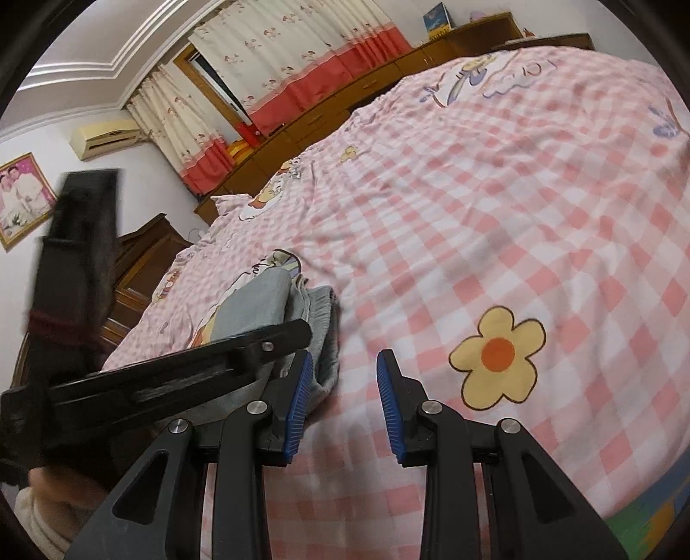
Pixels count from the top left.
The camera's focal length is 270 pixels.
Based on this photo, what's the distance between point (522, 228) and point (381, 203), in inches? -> 7.8 inches.
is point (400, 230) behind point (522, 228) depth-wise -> Yes.
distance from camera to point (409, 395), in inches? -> 3.4 inches.
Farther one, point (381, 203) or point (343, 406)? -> Point (381, 203).
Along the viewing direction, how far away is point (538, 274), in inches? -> 4.7 inches.
